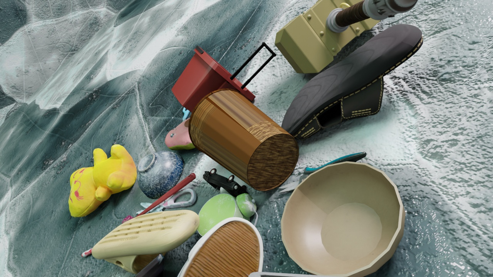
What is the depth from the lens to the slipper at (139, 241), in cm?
60.6
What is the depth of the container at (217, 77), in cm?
75.2
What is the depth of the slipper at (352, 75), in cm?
56.7
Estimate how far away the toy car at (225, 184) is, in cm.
62.0
